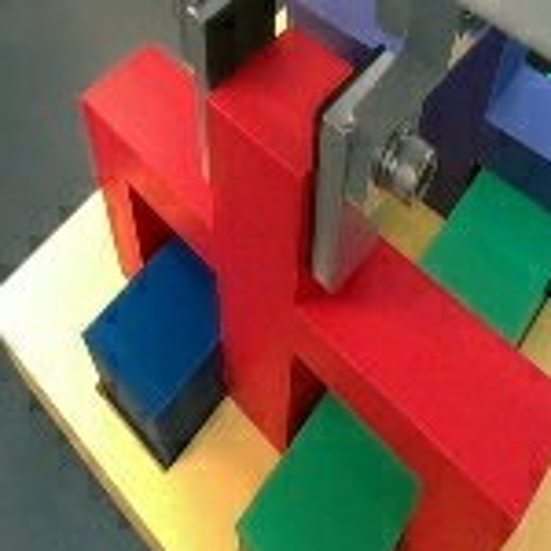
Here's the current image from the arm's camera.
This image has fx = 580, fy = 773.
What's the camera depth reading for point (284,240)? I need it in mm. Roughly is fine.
133 mm
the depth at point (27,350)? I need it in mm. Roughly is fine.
219 mm
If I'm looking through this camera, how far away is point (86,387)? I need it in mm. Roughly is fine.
211 mm
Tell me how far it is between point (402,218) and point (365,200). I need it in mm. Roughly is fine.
134 mm
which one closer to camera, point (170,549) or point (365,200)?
Point (365,200)
